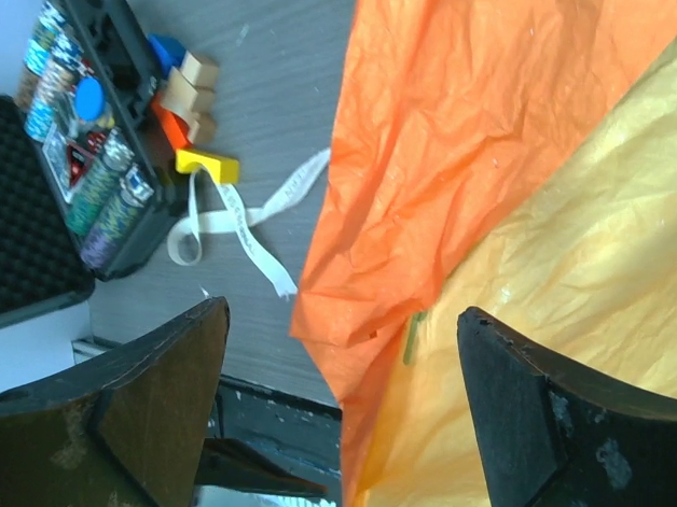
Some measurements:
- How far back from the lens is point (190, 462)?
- Roughly 0.114 m
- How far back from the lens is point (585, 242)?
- Roughly 0.301 m
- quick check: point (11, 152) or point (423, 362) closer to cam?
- Point (423, 362)
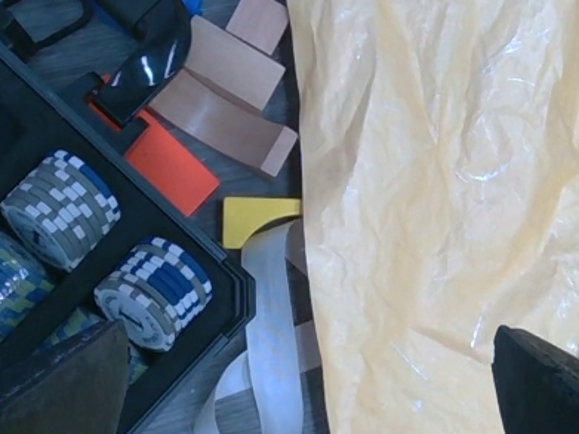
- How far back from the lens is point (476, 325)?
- Roughly 0.341 m
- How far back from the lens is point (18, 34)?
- Roughly 0.287 m
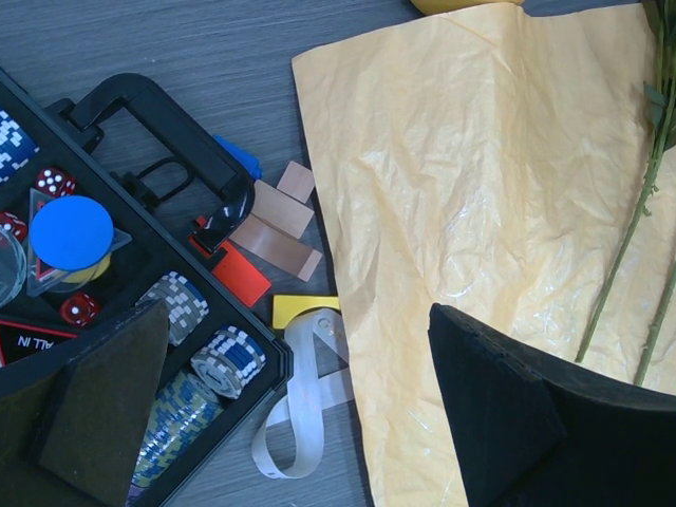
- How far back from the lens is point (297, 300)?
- Roughly 0.337 m
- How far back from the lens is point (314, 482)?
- Roughly 0.352 m
